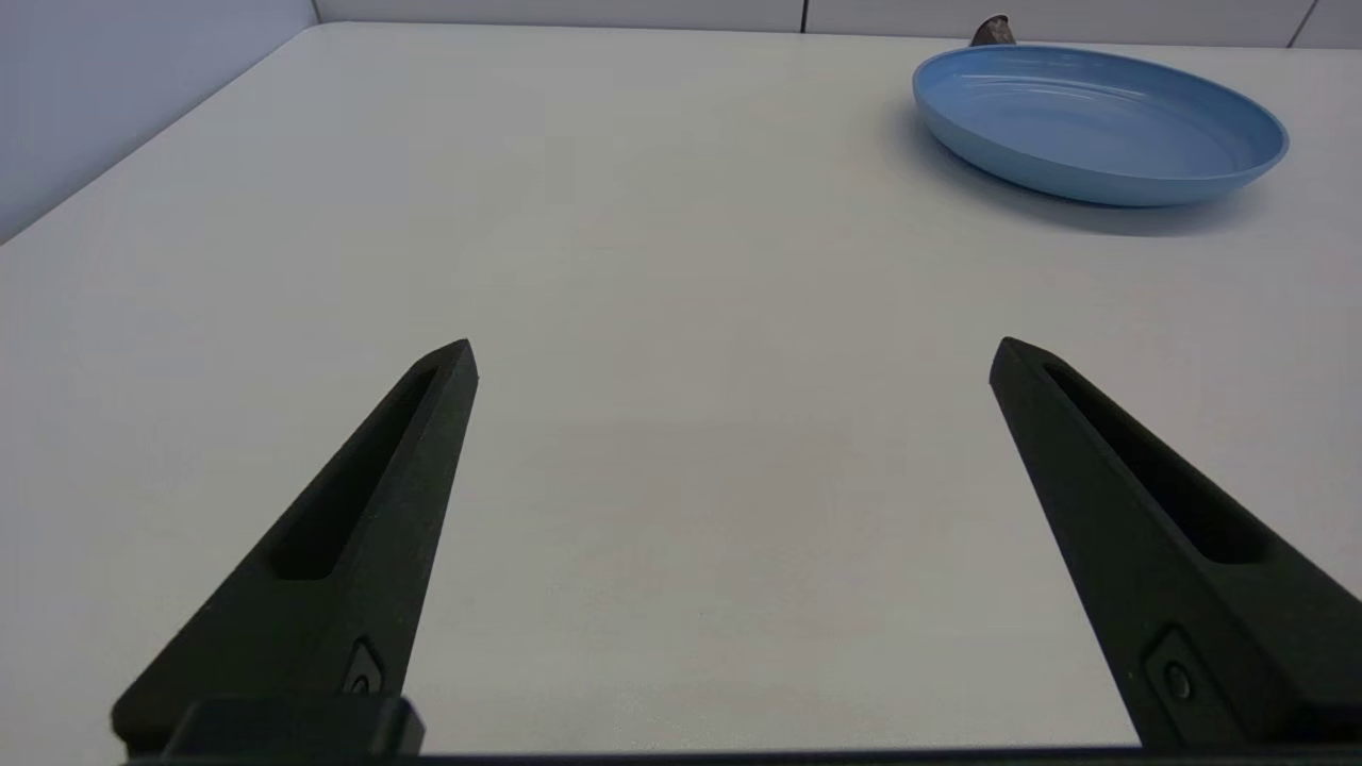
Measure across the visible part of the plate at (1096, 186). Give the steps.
Actual span ≈ 18.8 cm
Edge pixels: (914, 71), (1258, 177)
Apparent span = √((1258 − 914)² + (177 − 71)²) = 360 px
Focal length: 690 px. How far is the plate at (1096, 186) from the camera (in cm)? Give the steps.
Distance = focal length × actual span / apparent span = 690 × 18.8 / 360 = 36.0 cm
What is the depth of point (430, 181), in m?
0.358
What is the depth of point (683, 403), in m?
0.238
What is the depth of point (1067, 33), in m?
0.566
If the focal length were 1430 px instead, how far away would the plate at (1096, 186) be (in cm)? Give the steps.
Distance = focal length × actual span / apparent span = 1430 × 18.8 / 360 = 74.7 cm
